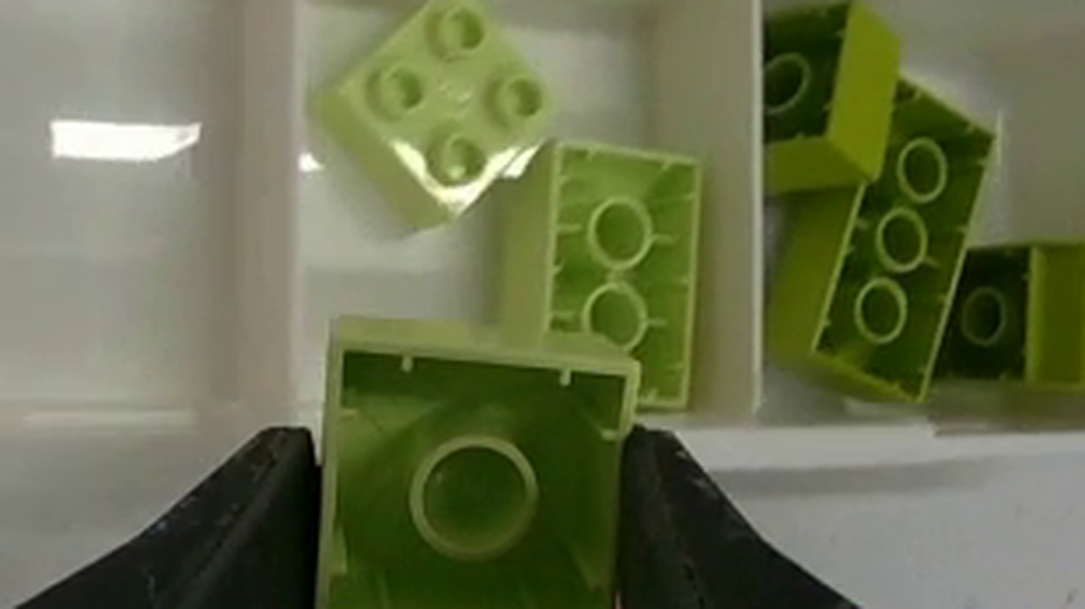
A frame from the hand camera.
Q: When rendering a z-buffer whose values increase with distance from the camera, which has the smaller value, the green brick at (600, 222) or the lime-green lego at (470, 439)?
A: the lime-green lego
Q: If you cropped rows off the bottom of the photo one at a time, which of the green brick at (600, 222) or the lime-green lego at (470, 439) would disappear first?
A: the lime-green lego
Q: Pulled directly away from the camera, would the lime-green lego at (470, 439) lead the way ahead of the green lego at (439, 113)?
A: no
